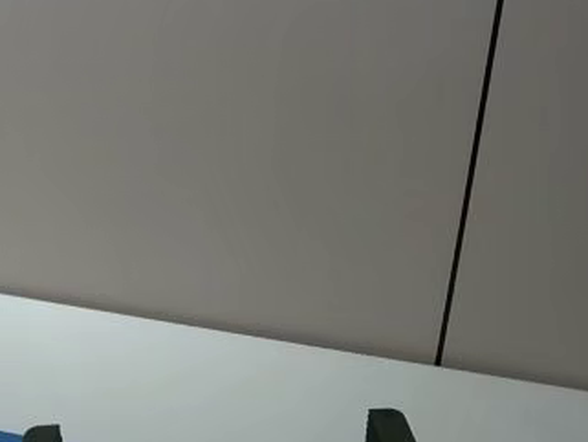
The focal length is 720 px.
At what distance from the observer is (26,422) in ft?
1.52

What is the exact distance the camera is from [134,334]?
0.58m

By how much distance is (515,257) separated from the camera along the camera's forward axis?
548 mm

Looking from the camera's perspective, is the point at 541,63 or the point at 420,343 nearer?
the point at 541,63

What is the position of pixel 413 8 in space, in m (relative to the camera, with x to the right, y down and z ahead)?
(0.078, -0.141, 0.501)

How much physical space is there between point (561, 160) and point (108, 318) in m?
0.36

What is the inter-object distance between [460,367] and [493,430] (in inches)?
3.38

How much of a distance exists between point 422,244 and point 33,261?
1.087ft

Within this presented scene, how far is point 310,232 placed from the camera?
22.35 inches

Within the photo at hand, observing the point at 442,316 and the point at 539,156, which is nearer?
the point at 539,156

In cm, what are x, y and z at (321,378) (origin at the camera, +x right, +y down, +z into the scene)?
(2.0, 11.8, 54.3)

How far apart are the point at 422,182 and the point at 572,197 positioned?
0.10 metres

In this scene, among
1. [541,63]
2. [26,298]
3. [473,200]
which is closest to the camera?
[541,63]

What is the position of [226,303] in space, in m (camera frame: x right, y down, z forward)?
(-0.058, 0.070, 0.603)

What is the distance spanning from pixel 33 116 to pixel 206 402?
0.27 meters

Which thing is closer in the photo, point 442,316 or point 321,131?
point 321,131

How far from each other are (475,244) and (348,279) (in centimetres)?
9.7

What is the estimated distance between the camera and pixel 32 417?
0.47 meters

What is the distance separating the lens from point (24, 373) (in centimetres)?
51.4

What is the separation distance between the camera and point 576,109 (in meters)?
0.51

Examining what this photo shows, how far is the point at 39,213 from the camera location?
59.9cm

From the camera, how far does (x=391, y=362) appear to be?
573 mm

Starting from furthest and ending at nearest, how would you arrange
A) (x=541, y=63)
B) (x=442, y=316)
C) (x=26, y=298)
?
1. (x=26, y=298)
2. (x=442, y=316)
3. (x=541, y=63)
